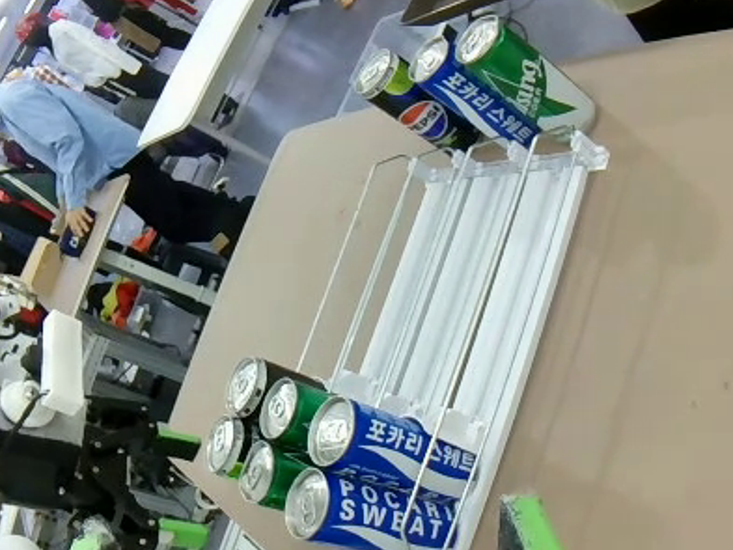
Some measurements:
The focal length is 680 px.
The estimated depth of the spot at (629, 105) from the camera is 55.8 cm.
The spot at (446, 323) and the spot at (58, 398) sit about 35.7 cm from each other.
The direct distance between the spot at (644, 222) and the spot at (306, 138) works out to 67.9 cm.
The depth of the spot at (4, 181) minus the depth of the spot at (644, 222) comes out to 275.5 cm.
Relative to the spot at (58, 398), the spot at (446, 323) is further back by 23.9 cm.
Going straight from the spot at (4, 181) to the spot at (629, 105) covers 346.7 cm.
